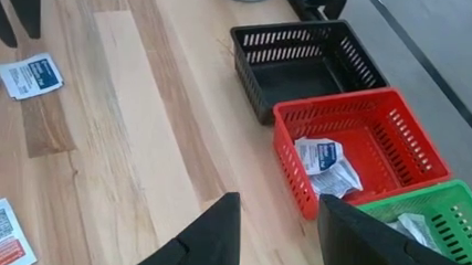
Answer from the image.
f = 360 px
From the current fingertip position, the green bin at (x=470, y=242) is reached by moving 201 millimetres to the right, 149 millimetres down and 188 millimetres forward.
For the jaws to point directly at the white packet at (x=8, y=256), the camera frame direction is down.
The distance from the fingertips to the black bin at (x=303, y=60) is 379 millimetres.
To grasp the white packet at (x=8, y=256), the jaws have to slide left.
